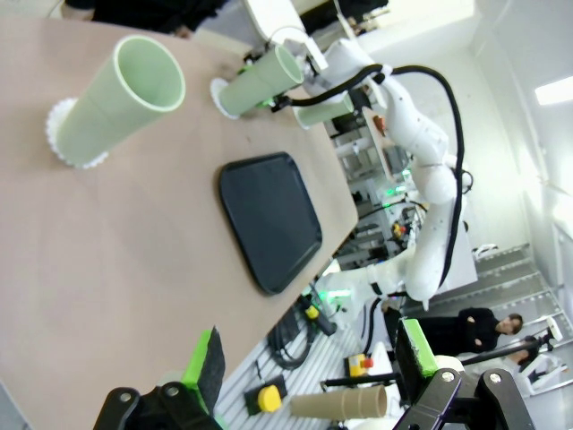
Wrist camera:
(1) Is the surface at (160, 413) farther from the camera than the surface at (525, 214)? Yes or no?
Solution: no
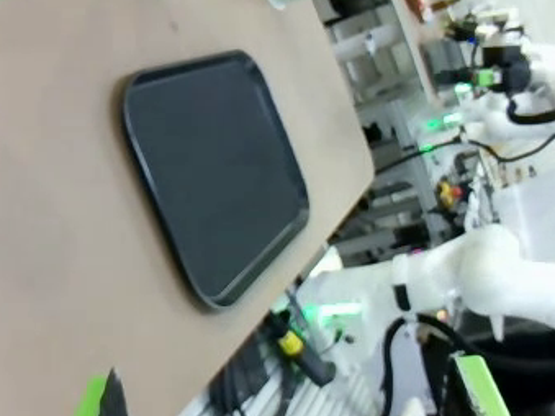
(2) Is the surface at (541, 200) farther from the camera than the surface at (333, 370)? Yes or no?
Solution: yes
